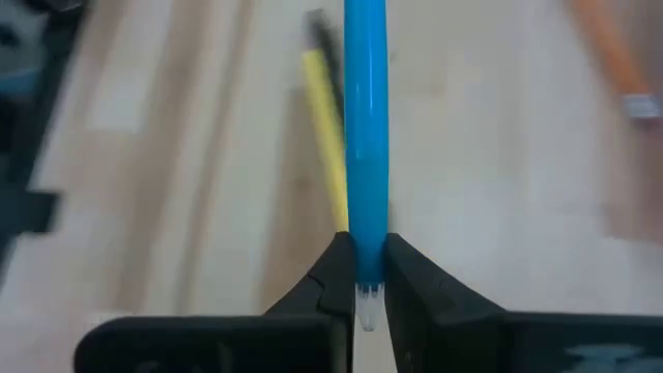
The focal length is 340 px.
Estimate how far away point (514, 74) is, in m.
0.199
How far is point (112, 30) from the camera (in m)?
0.216
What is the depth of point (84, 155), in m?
0.196
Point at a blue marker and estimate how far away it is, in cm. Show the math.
Location: (367, 73)
Endpoints: (346, 165), (387, 165)
Span in the image = 387 − 346 = 41 px
Physical span ≈ 1.2 cm
Distance = focal length × physical span / span in the image = 340 × 1.2 / 41 = 10.0 cm
